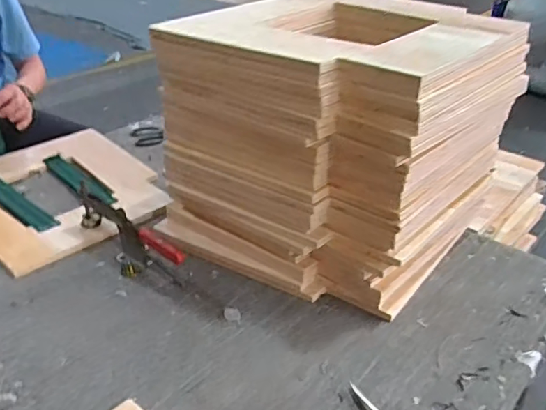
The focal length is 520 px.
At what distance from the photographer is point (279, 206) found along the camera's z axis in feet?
2.838

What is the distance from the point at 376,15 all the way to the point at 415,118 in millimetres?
422

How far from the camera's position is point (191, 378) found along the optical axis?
0.743 m

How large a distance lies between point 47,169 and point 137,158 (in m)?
0.215

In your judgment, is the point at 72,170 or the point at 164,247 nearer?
the point at 164,247

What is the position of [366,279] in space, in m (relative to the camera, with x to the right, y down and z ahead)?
(0.149, 0.119, 0.825)

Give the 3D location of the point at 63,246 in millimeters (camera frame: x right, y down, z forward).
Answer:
(-409, 82, 1013)

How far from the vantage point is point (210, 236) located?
101.5 cm

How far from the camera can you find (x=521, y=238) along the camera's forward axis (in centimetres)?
158.3

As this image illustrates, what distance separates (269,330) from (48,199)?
2.110ft

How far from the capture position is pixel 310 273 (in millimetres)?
900

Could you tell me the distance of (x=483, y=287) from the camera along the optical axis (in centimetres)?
92.8

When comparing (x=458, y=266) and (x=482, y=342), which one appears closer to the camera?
(x=482, y=342)

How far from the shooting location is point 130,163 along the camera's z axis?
1.297 m

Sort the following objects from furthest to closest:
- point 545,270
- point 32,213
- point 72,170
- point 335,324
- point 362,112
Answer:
1. point 72,170
2. point 32,213
3. point 545,270
4. point 335,324
5. point 362,112

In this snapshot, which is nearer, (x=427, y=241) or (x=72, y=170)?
(x=427, y=241)

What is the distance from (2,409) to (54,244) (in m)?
0.386

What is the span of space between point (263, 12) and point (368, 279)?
534 millimetres

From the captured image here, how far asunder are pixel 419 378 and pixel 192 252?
19.86 inches

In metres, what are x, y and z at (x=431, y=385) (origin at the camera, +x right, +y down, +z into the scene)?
(0.229, 0.261, 0.740)

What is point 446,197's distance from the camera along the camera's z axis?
89.6 centimetres

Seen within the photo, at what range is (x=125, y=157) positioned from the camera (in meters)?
1.314

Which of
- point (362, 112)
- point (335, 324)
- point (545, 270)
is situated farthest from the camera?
point (545, 270)
